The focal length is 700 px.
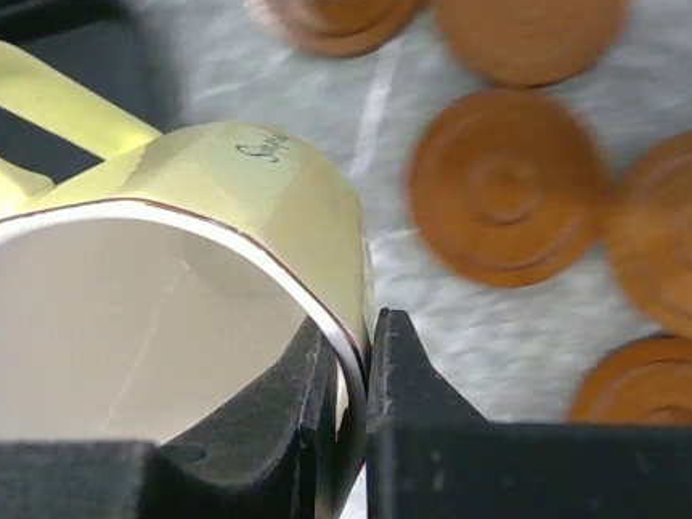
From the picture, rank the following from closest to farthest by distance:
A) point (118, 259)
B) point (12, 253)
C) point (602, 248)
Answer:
point (12, 253) < point (118, 259) < point (602, 248)

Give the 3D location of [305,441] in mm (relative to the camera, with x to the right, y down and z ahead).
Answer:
(-4, 21, 81)

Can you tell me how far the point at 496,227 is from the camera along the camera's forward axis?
374mm

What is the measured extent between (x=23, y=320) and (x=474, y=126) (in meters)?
0.28

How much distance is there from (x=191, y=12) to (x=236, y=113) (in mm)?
71

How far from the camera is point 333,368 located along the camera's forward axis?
0.11 meters

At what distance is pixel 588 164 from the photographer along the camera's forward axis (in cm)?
36.1

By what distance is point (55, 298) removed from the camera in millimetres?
152

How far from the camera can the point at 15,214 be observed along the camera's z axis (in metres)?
0.12

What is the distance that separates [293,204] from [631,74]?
295 mm

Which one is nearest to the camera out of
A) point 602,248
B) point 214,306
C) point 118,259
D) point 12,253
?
point 12,253

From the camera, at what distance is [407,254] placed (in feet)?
1.30

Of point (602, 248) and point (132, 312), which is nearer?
point (132, 312)

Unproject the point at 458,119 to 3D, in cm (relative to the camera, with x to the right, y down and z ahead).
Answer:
(6.2, -7.7, 37.9)

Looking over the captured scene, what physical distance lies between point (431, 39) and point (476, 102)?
0.158 feet

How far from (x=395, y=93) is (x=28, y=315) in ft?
0.94

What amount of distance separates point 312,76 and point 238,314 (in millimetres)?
248

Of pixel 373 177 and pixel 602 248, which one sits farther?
pixel 373 177

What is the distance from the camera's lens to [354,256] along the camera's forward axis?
14.7 centimetres

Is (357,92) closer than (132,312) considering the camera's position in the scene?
No

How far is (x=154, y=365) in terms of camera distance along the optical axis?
18.0 centimetres

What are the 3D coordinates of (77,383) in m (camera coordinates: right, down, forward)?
(-0.060, 0.028, 0.163)

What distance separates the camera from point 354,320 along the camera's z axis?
12.1cm
